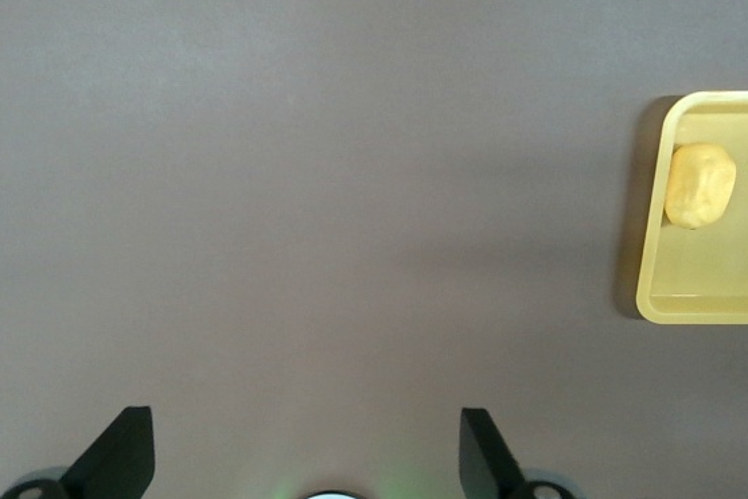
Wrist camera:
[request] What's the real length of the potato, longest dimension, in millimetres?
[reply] 89 mm.
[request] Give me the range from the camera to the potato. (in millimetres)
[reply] 547 mm.
